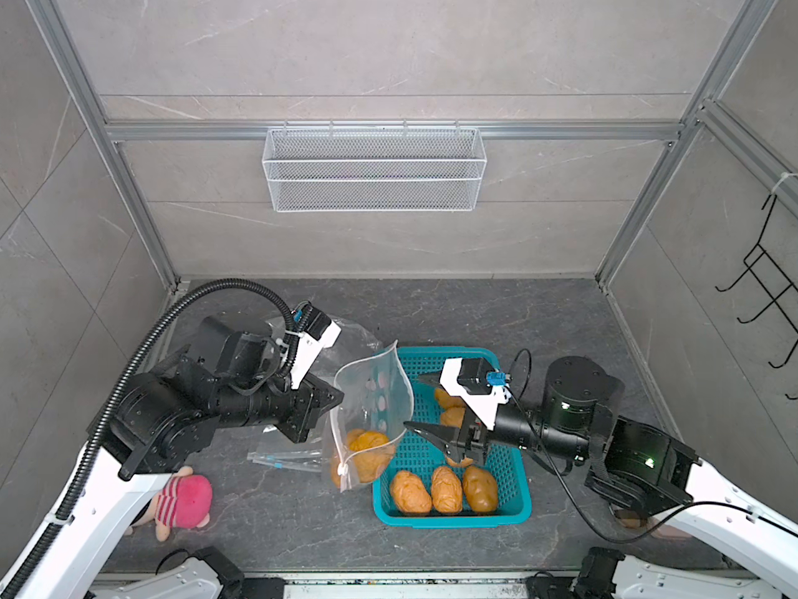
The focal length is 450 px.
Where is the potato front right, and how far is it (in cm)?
(479, 487), 82.5 cm
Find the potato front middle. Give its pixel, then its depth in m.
(446, 491), 0.815 m
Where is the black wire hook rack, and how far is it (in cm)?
(762, 265), 77.4 cm
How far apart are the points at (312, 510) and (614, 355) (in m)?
0.778
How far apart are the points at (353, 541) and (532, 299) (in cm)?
75.0
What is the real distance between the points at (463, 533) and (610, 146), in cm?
86.1
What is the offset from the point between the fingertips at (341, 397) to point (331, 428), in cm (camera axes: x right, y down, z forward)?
-1.3, 4.1, -0.2
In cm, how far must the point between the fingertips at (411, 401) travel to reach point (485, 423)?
10.4
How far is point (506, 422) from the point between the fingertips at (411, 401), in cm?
12.0
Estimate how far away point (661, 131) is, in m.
0.941
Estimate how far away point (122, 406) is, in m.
0.387
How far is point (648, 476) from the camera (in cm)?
43.8
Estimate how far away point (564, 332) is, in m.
1.128
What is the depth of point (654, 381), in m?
1.088
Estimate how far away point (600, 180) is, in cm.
106.1
